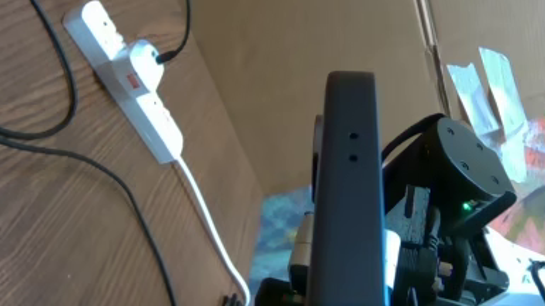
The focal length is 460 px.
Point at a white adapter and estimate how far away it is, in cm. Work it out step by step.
Position in the image: (123, 63)
Opposite edges: (87, 3), (182, 144)
Apparent span = √((182 − 87)² + (144 − 3)²) = 170 px
Real span ≈ 20.1 cm
Depth = focal length × real span / apparent span = 460 × 20.1 / 170 = 54.4 cm
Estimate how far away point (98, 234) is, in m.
0.434
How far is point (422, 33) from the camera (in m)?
0.909
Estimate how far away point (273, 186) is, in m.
1.058
